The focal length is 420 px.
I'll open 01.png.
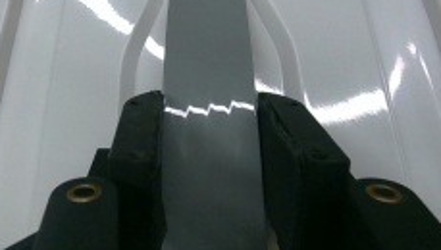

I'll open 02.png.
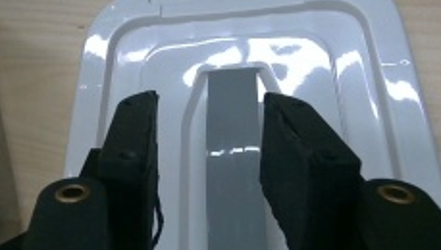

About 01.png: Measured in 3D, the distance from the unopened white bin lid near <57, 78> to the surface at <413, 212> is 14 centimeters.
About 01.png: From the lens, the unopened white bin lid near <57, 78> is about 17 centimeters away.
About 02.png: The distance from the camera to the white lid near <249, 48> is 22 centimeters.
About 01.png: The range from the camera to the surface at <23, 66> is 17 centimeters.
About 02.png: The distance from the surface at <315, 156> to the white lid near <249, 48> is 15 centimeters.
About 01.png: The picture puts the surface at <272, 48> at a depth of 17 centimeters.
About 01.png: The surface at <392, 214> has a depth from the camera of 7 centimeters.
